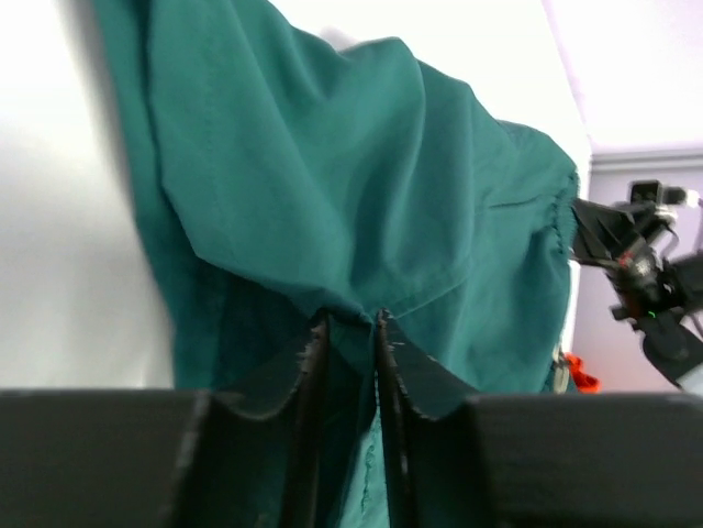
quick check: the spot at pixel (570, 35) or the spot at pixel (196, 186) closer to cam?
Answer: spot at pixel (196, 186)
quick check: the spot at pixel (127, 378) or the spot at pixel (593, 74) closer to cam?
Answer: spot at pixel (127, 378)
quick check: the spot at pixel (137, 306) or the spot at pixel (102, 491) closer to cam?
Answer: spot at pixel (102, 491)
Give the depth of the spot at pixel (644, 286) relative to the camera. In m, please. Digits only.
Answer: 0.484
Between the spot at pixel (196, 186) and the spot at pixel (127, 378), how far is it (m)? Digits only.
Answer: 0.064
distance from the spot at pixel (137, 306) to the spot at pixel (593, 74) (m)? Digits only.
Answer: 0.677
